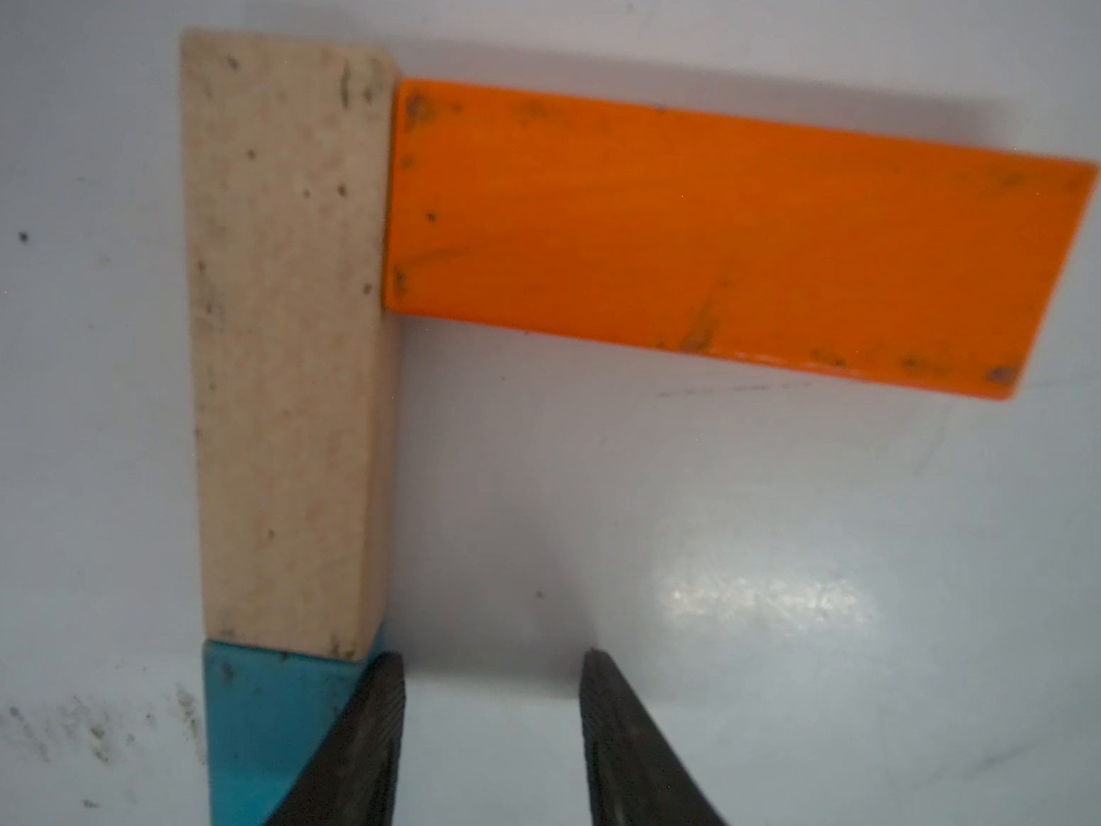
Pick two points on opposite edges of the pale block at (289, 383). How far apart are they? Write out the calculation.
True size ≈ 8.8 cm
Edges: (289, 38), (289, 652)
Size in pixels = 652 - 38 = 614 px
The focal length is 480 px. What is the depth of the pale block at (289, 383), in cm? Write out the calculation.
Depth = focal length × true size / size in pixels = 480 × 8.8 / 614 = 6.9 cm
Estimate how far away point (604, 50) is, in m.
0.071
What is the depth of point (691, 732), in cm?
9.7
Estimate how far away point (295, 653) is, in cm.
8.5
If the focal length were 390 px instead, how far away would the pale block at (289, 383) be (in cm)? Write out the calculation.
Depth = focal length × true size / size in pixels = 390 × 8.8 / 614 = 5.6 cm
